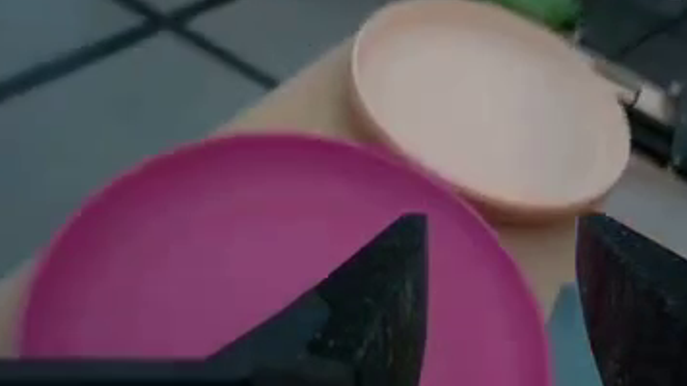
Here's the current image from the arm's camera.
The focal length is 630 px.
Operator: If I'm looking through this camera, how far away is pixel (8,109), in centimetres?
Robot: About 168.3 cm.
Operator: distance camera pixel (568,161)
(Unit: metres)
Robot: Looks like 0.350 m.
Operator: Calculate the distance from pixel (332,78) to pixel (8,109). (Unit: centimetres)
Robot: Roughly 154.8 cm in a straight line.
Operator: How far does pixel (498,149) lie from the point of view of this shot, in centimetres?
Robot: Maybe 34.4 cm.
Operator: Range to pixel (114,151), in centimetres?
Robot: 165.8 cm, roughly.
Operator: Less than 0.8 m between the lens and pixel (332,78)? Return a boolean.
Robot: true
